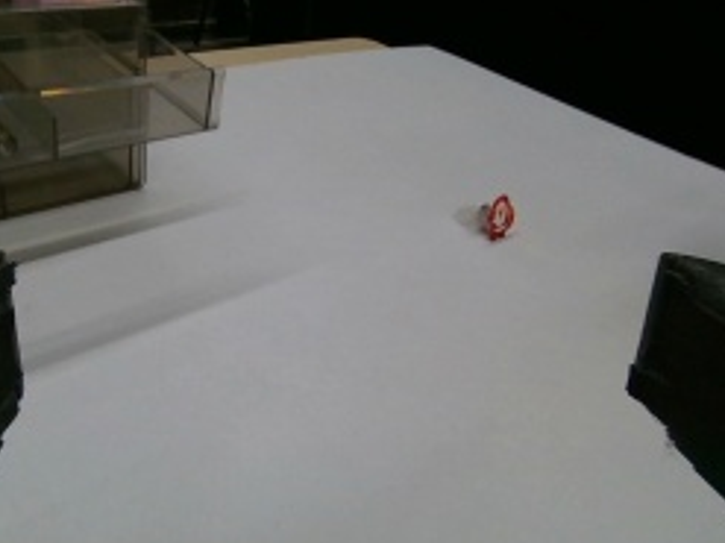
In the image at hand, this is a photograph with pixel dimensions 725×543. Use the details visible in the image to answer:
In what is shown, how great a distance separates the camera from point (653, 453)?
0.925 feet

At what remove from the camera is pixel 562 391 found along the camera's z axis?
30.1cm

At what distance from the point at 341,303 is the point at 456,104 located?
337mm

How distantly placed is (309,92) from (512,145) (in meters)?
0.17

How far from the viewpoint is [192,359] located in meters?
0.26

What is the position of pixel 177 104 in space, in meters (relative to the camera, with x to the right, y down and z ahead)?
(-0.081, -0.073, 0.271)

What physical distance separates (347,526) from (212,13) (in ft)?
8.47

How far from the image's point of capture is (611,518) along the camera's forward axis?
9.80 inches

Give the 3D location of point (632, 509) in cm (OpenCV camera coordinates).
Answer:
(10.1, 9.0, 25.5)

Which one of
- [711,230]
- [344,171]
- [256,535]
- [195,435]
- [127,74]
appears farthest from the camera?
[711,230]

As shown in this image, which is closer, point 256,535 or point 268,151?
point 256,535

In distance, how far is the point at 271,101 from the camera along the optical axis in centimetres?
51.1

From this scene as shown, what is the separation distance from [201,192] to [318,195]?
7.4 centimetres

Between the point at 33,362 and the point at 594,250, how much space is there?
1.080ft

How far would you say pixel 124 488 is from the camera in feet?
0.68

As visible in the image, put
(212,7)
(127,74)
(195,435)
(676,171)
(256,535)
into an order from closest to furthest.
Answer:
1. (256,535)
2. (195,435)
3. (127,74)
4. (676,171)
5. (212,7)

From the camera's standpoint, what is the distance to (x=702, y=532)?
9.98 inches

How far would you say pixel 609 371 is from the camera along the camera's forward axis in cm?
32.1

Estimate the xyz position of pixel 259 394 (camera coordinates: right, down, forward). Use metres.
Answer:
(-0.042, 0.050, 0.257)

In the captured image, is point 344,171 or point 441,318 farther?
point 344,171

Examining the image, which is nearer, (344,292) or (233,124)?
(344,292)

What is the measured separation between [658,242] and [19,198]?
1.297 ft

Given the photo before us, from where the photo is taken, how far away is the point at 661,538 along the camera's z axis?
0.25m
